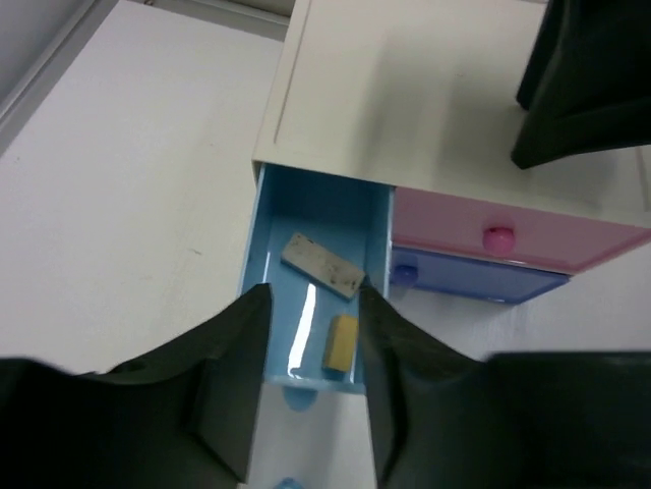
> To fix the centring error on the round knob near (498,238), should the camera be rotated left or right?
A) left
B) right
B) right
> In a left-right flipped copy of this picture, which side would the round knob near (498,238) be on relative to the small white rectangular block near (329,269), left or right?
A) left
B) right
A) left
